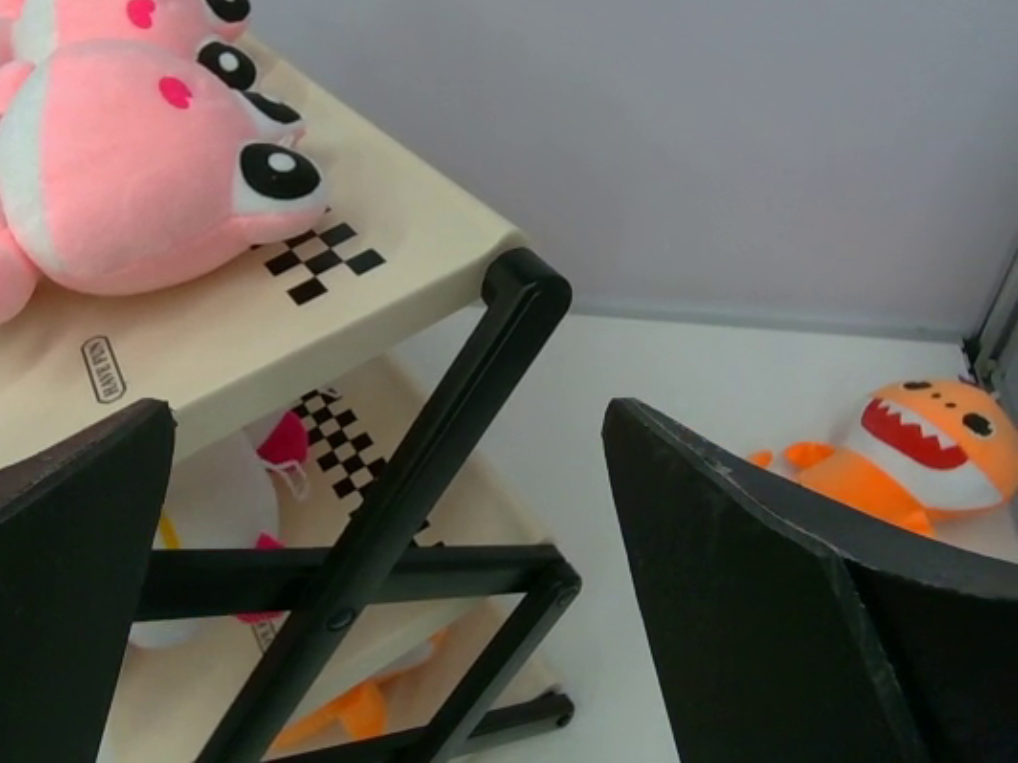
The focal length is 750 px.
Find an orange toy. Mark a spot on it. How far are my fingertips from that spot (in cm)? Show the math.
Where the fingertips would meet: at (386, 412), depth ≈ 14.9 cm
Orange toy: at (927, 456), depth ≈ 55.8 cm
Forward = object depth - fingertip depth = 55.8 - 14.9 = 40.9 cm
Right of the fingertips ≈ 39.6 cm
Down from the fingertips ≈ 9.0 cm
Total distance = √(forward² + right² + down²) = √(40.9² + 39.6² + 9.0²) = 57.6 cm
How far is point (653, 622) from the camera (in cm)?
12.2
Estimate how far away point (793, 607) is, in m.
0.079
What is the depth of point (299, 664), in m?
0.296
